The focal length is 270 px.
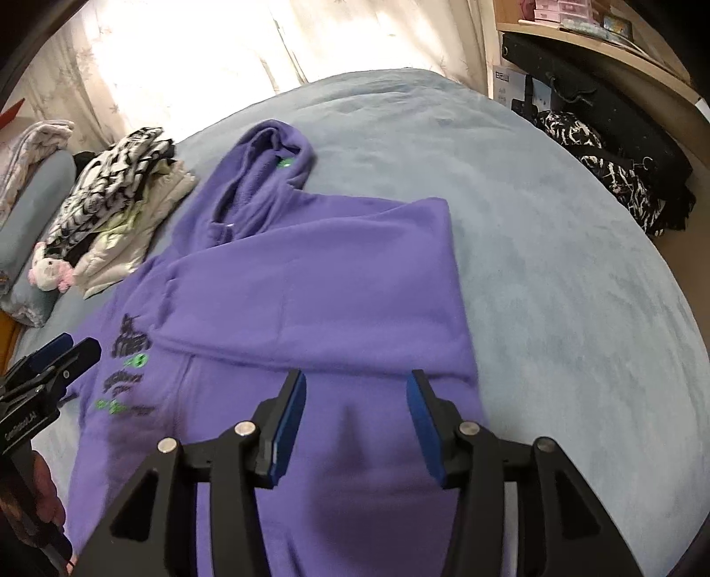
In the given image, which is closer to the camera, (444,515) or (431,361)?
(444,515)

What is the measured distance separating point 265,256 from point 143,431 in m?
0.233

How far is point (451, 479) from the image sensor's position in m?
0.062

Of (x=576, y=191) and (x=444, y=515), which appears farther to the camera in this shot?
(x=576, y=191)

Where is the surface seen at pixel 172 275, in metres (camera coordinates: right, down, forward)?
(-0.242, -0.038, 0.300)

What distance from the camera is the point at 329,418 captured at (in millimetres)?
176

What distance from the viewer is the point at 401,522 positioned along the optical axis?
4.78 inches

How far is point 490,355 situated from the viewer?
0.181 m

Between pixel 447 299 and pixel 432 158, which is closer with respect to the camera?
pixel 447 299

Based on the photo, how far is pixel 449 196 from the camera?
287 mm

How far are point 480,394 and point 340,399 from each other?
98mm

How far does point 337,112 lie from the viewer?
0.523 metres

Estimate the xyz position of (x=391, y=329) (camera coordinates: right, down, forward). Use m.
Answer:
(0.026, 0.018, 0.198)

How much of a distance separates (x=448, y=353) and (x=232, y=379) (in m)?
0.177

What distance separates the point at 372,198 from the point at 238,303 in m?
0.191

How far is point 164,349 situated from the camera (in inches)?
9.81

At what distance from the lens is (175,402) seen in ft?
0.671
